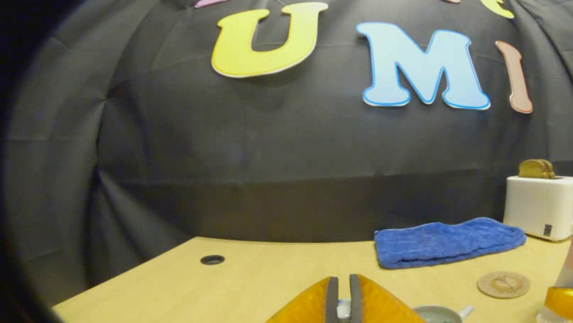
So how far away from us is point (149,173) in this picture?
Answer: It's about 61.8 cm away.
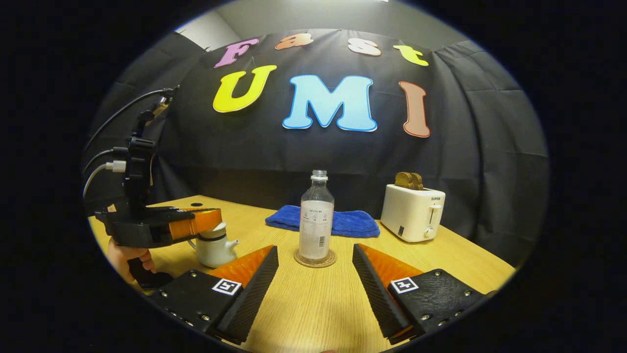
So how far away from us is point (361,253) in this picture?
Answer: It's about 12.1 cm away.
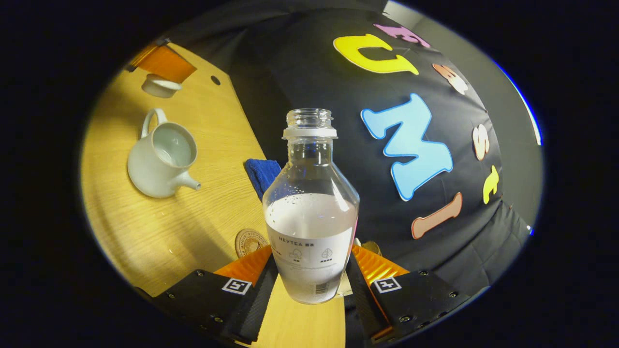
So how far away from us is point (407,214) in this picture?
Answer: It's about 44.2 cm away.
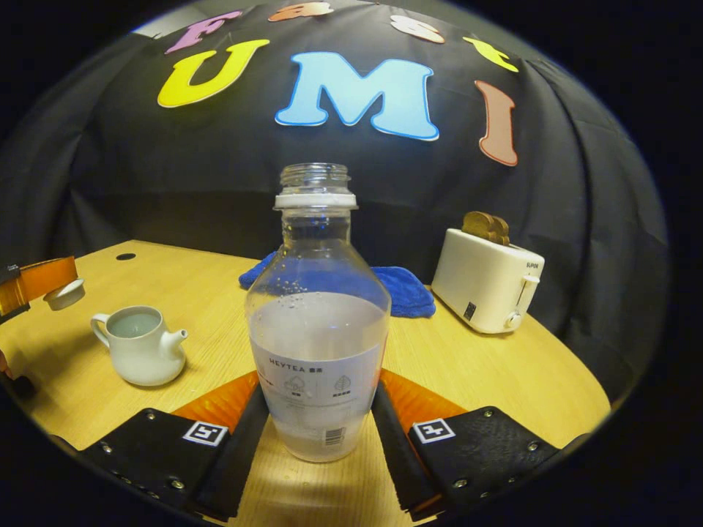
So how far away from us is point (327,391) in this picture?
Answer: It's about 7.8 cm away.
